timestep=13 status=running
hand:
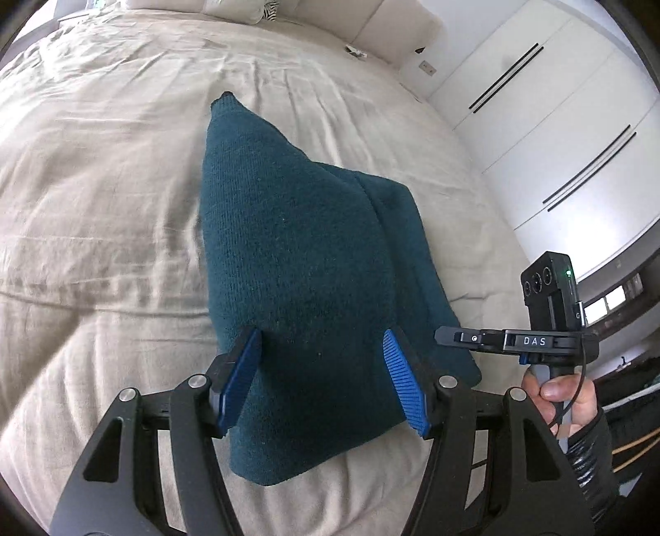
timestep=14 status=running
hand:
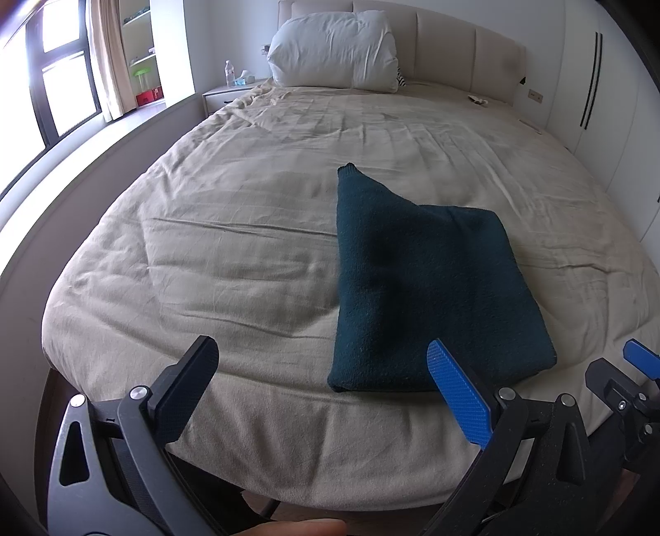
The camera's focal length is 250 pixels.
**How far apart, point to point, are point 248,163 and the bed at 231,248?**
218 millimetres

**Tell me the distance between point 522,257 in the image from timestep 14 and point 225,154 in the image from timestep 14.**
564 millimetres

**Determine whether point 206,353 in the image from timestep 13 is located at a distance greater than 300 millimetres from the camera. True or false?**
false

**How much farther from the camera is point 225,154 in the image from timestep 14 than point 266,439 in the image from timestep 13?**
335 millimetres

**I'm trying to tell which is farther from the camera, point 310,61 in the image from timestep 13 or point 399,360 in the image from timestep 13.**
point 310,61 in the image from timestep 13

